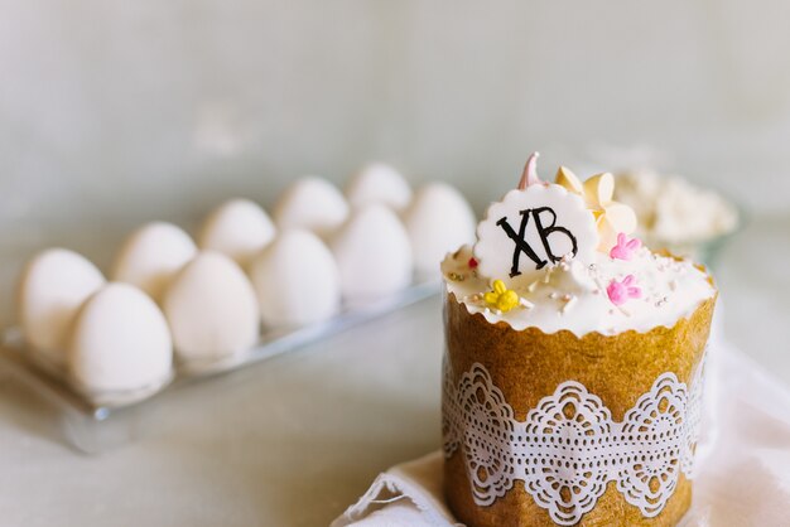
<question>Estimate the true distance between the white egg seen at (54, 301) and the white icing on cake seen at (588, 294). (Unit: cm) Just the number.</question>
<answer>26.4</answer>
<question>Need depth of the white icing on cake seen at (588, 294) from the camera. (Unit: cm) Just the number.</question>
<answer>48.1</answer>
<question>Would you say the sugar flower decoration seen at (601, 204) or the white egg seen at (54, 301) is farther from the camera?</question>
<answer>white egg</answer>
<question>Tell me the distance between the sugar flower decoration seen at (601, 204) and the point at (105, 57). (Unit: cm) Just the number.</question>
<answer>40.3</answer>
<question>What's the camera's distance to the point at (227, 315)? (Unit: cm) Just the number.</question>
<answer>63.6</answer>
